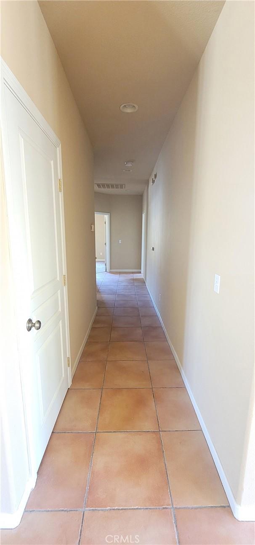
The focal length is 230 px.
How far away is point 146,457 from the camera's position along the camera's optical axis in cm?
138

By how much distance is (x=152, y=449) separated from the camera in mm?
1437

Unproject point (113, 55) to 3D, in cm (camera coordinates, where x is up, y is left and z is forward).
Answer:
(157, 10, 165)

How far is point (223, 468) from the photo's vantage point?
124cm

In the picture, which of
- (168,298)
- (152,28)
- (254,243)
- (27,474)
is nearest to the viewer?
(254,243)

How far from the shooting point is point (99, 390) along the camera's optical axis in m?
1.96

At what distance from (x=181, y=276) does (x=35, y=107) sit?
5.55ft

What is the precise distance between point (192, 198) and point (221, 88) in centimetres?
71

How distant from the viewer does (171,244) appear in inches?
105

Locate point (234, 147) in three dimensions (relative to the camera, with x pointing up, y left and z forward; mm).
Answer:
(632, -540, 1146)

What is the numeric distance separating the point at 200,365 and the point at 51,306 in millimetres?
1150

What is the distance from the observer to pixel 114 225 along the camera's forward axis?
24.8ft

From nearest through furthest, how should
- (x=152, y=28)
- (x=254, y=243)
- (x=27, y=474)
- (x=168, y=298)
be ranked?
(x=254, y=243) < (x=27, y=474) < (x=152, y=28) < (x=168, y=298)

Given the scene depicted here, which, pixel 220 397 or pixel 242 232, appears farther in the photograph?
pixel 220 397

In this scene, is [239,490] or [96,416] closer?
[239,490]

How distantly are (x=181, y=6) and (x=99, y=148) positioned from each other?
234 centimetres

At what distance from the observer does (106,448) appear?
1.44 metres

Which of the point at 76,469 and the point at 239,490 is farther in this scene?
the point at 76,469

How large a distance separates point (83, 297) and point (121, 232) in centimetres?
524

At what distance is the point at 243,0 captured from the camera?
3.54 feet

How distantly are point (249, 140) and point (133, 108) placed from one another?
1816 millimetres

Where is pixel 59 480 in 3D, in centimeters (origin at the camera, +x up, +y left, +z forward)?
(-115, 37, 126)

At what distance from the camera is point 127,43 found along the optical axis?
154 centimetres
